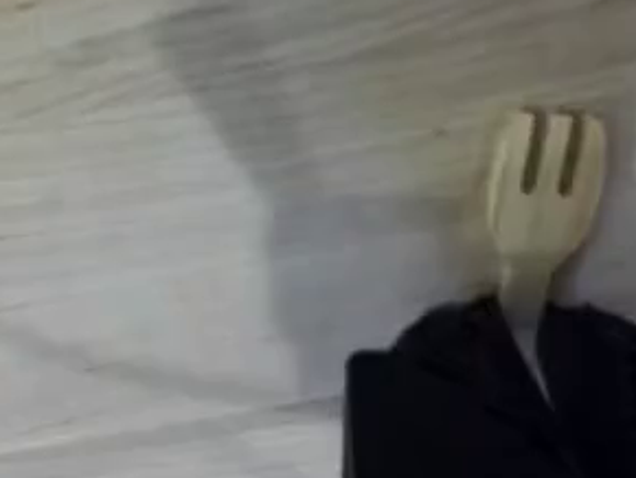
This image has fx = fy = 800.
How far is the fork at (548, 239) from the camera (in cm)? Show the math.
Physical span ~ 2.5 cm
Edge pixels: (486, 228), (583, 246)
Span in the image = sqrt((583 - 486)**2 + (246 - 228)**2) = 99 px
Distance from the camera = focal length * physical span / span in the image = 800 * 2.5 / 99 = 20.2 cm
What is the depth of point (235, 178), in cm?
18.9
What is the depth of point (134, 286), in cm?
20.3
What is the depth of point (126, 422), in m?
0.23
